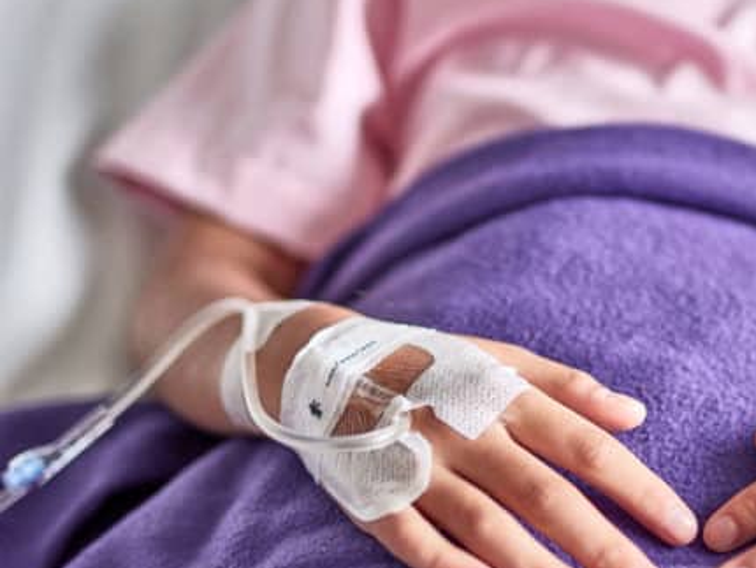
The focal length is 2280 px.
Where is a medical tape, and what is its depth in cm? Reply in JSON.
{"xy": [348, 377], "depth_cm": 74.2}
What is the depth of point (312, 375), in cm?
75.6
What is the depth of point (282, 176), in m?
0.978
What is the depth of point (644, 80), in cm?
96.2
